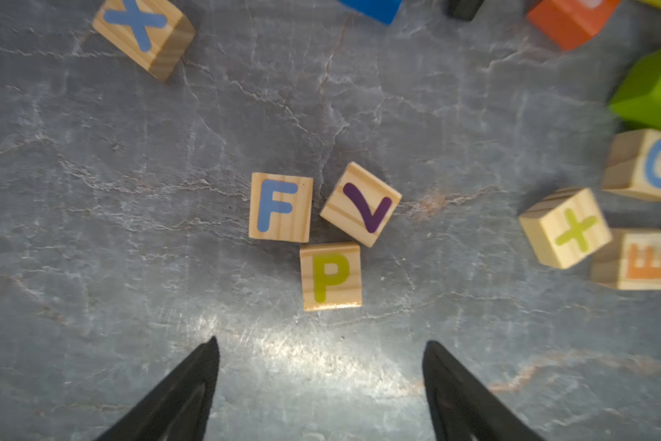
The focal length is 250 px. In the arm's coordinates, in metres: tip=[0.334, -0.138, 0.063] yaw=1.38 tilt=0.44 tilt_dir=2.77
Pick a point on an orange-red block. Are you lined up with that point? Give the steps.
Orange-red block: at (571, 20)
Where the gripper would land: (305, 310)
Offset right in the picture ≈ 0.127 m
Offset up in the picture ≈ 0.138 m
Picture right, in the arm's axes = (cos(yaw), sin(yaw)) = (cos(1.38), sin(1.38)) = (0.190, 0.982)
Picture up, in the arm's axes = (-sin(yaw), cos(yaw)) = (-0.982, 0.190)
Move = offset right × picture right + offset up × picture up = 0.127 × (0.190, 0.982) + 0.138 × (-0.982, 0.190) = (-0.111, 0.151) m
Target = tip + move = (0.334, -0.138) + (-0.111, 0.151) = (0.223, 0.013) m
Distance to move = √((-0.111)² + 0.151²) = 0.187 m
Lined up (within 0.02 m)? 0.187 ≥ 0.02, so no
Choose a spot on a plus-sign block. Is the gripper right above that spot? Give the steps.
Plus-sign block: at (147, 28)
Where the gripper would land: (305, 310)
Offset right in the picture ≈ -0.072 m
Offset up in the picture ≈ 0.131 m
Picture right, in the arm's axes = (cos(yaw), sin(yaw)) = (cos(1.38), sin(1.38)) = (0.190, 0.982)
Picture up, in the arm's axes = (-sin(yaw), cos(yaw)) = (-0.982, 0.190)
Move = offset right × picture right + offset up × picture up = -0.072 × (0.190, 0.982) + 0.131 × (-0.982, 0.190) = (-0.142, -0.046) m
Target = tip + move = (0.334, -0.138) + (-0.142, -0.046) = (0.192, -0.184) m
Distance to move = √((-0.142)² + (-0.046)²) = 0.149 m
Lined up (within 0.02 m)? 0.149 ≥ 0.02, so no
